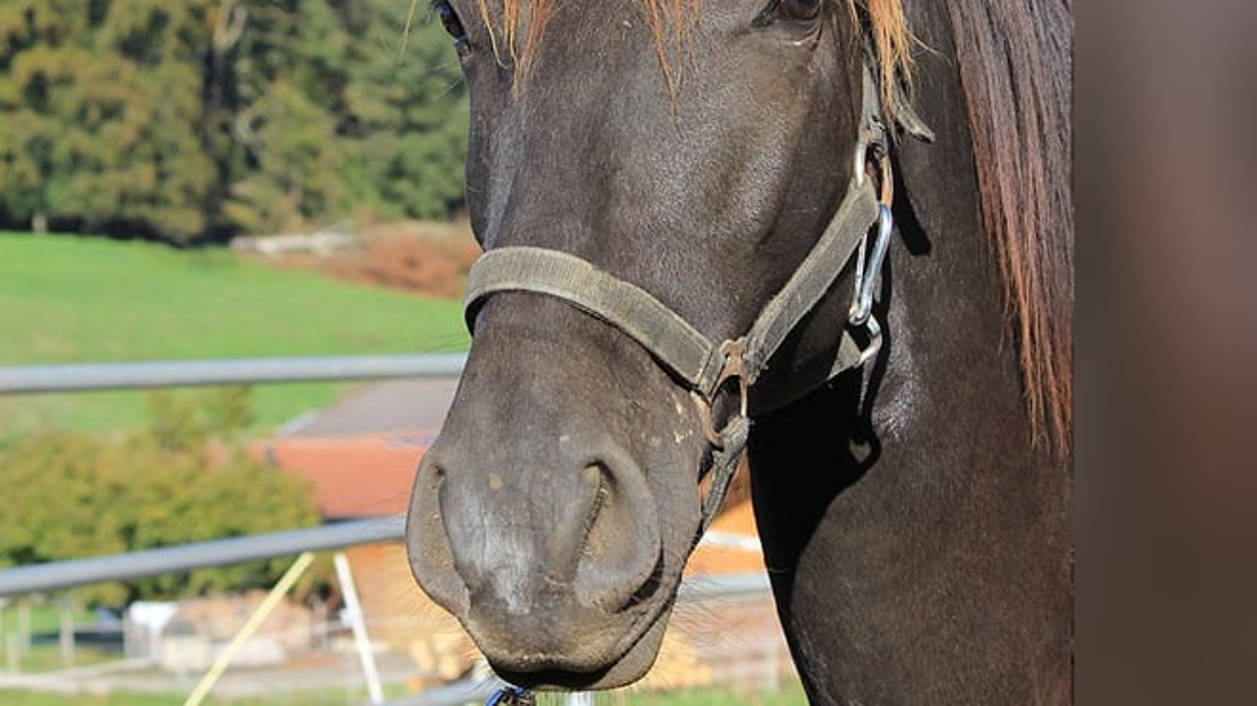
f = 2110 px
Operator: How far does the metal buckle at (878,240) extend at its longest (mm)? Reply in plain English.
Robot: It measures roughly 101 millimeters.
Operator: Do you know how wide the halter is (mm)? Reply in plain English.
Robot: I'd estimate 250 millimeters.
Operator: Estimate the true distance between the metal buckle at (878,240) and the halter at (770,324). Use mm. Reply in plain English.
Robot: It comes to 98 millimeters.
